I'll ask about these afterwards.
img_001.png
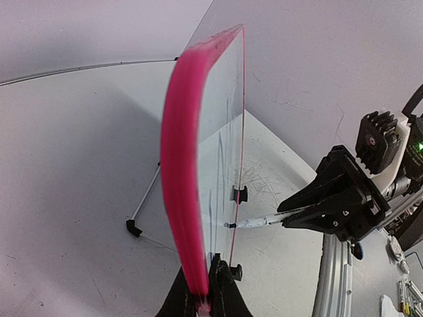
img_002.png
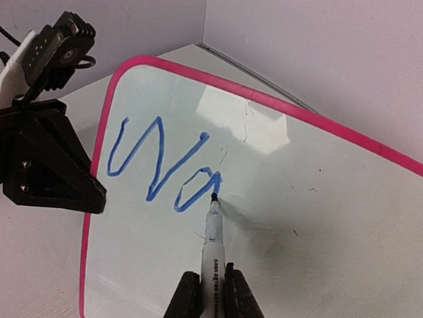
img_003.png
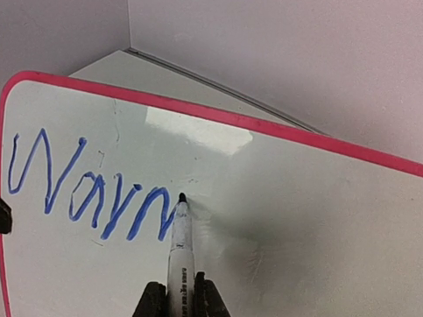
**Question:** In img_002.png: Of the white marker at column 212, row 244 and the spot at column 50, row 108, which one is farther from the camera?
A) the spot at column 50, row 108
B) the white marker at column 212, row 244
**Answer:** A

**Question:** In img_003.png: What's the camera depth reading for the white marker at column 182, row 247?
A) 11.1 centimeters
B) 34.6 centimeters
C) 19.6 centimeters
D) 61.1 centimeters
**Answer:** A

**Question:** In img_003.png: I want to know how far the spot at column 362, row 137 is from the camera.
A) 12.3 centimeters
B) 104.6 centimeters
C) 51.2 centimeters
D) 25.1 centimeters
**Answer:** C

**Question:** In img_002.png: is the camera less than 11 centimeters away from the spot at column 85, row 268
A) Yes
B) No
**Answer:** B

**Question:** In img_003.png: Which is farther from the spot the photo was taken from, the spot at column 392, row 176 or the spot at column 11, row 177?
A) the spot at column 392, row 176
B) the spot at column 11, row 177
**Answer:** B

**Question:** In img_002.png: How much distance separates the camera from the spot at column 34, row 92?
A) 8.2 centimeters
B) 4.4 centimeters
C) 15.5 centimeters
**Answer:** C

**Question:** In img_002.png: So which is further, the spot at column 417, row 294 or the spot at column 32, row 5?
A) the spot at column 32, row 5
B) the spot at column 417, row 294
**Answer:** A

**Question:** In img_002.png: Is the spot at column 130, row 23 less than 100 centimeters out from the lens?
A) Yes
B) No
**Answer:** A

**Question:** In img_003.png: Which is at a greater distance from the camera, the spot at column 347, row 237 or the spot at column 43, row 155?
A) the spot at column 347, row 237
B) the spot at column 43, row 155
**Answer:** B

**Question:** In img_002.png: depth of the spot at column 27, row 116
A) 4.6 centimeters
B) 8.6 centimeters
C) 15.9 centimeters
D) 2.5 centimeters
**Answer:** C

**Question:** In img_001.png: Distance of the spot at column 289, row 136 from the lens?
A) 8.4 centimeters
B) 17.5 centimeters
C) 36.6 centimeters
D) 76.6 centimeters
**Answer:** D

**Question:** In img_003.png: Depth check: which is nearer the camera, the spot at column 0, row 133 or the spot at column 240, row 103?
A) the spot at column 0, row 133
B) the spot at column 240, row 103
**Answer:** A

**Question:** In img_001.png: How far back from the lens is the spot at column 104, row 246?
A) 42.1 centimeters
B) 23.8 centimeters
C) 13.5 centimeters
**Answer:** B

